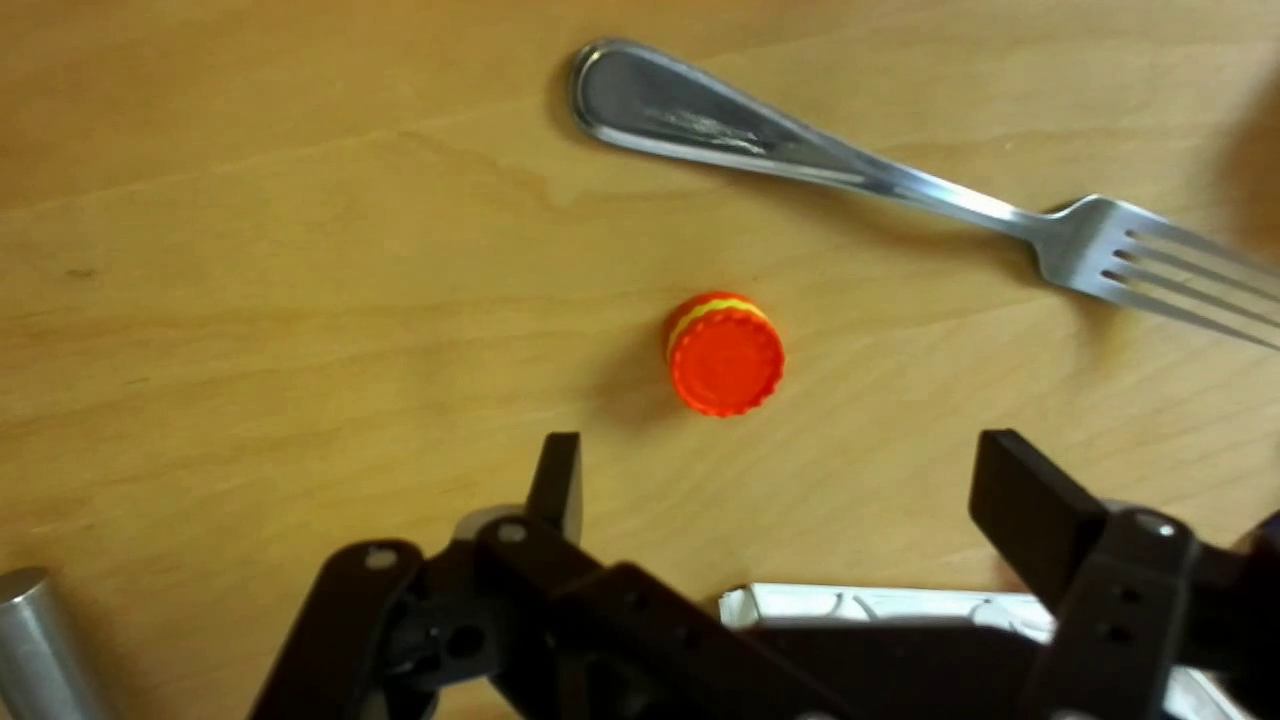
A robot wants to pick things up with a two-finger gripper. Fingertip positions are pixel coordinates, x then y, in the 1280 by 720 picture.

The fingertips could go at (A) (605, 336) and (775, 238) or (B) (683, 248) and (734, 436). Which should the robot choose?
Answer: B

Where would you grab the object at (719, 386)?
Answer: [[635, 387], [803, 306]]

